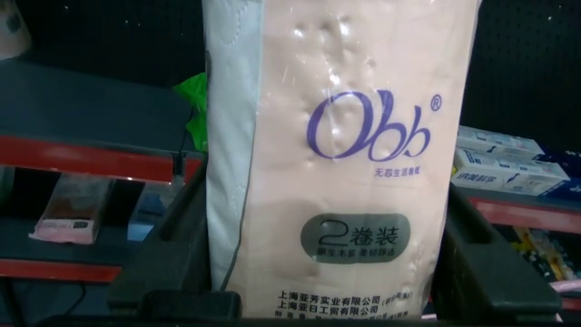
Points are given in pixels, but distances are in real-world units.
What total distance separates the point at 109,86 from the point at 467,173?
1.797 ft

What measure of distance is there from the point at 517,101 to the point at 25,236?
1158 millimetres

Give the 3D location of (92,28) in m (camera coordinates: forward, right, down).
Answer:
(0.499, -0.331, -0.228)

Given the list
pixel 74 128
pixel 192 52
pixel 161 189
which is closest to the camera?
pixel 74 128

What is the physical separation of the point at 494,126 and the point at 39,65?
91.0 cm

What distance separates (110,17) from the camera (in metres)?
0.500

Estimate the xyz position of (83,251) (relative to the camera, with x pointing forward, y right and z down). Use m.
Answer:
(0.672, -0.465, 0.198)

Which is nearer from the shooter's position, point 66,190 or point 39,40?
point 39,40

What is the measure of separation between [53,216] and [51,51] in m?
0.397

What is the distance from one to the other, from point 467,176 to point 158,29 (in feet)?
1.844

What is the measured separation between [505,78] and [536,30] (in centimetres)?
10.0

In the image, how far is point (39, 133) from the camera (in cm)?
36.2

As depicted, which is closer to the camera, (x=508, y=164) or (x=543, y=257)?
(x=508, y=164)

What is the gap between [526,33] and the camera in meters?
0.584

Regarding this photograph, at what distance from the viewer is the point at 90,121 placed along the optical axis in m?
0.397

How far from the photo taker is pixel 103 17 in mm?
497

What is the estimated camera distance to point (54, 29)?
48.7cm

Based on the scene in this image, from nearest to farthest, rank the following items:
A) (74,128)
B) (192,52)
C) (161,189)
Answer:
(74,128)
(192,52)
(161,189)

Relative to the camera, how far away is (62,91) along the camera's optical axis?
423 mm

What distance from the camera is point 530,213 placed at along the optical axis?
1.591 ft

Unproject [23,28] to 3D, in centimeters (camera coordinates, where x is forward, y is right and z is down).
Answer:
(45.0, -40.1, -20.4)

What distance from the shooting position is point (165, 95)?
46.3 cm

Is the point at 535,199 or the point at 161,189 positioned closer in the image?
the point at 535,199
